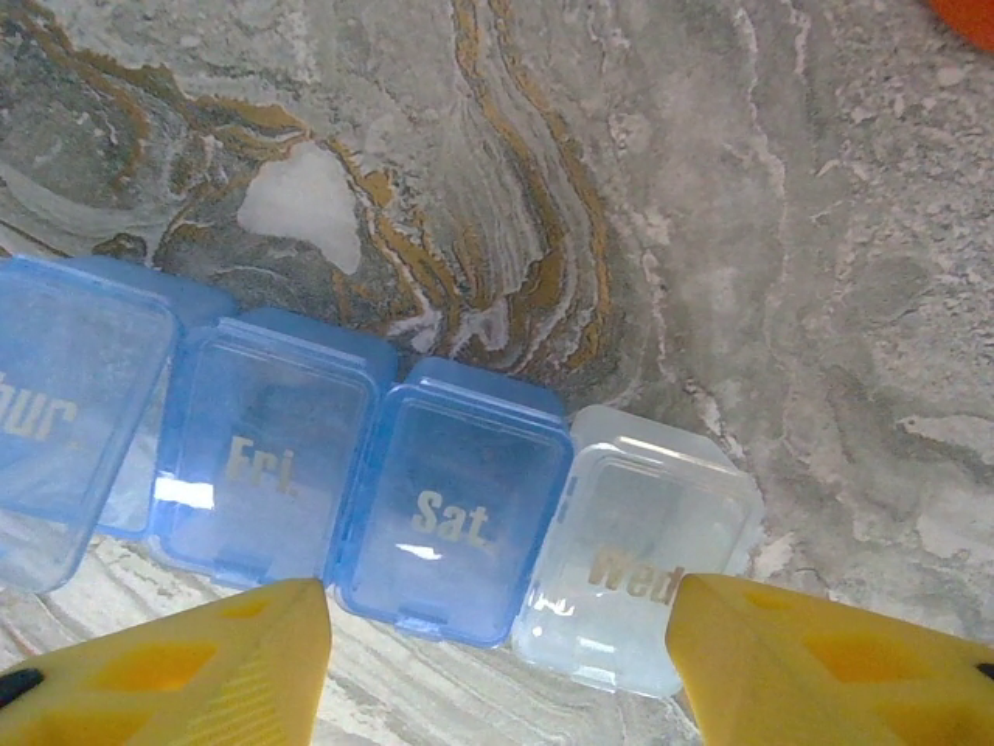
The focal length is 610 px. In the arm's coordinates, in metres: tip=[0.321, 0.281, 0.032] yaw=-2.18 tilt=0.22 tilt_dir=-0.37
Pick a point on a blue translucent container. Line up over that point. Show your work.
Blue translucent container: pixel (277, 389)
Going straight down, the gripper lands at: (505, 603)
Offset right in the picture ≈ -0.032 m
Offset up in the picture ≈ 0.035 m
Picture right, in the arm's axes = (cos(yaw), sin(yaw)) = (cos(-2.18), sin(-2.18)) = (-0.572, -0.820)
Picture up, in the arm's axes = (-sin(yaw), cos(yaw)) = (0.820, -0.572)
Move = offset right × picture right + offset up × picture up = -0.032 × (-0.572, -0.820) + 0.035 × (0.820, -0.572) = (0.047, 0.006) m
New position = tip + move = (0.321, 0.281) + (0.047, 0.006) = (0.368, 0.287) m
Distance to move = √(0.047² + 0.006²) = 0.047 m
Lined up to begin with (within 0.02 m)? 0.047 ≥ 0.02, so no
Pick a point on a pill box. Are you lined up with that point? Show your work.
Pill box: pixel (657, 508)
Going straight down, the gripper lands at: (505, 603)
Offset right in the picture ≈ 0.022 m
Offset up in the picture ≈ 0.015 m
Picture right, in the arm's axes = (cos(yaw), sin(yaw)) = (cos(-2.18), sin(-2.18)) = (-0.572, -0.820)
Picture up, in the arm's axes = (-sin(yaw), cos(yaw)) = (0.820, -0.572)
Move = offset right × picture right + offset up × picture up = 0.022 × (-0.572, -0.820) + 0.015 × (0.820, -0.572) = (0.000, -0.027) m
New position = tip + move = (0.321, 0.281) + (0.000, -0.027) = (0.321, 0.254) m
Distance to move = √(0.000² + (-0.027)²) = 0.027 m
Lined up (within 0.02 m)? 0.027 ≥ 0.02, so no
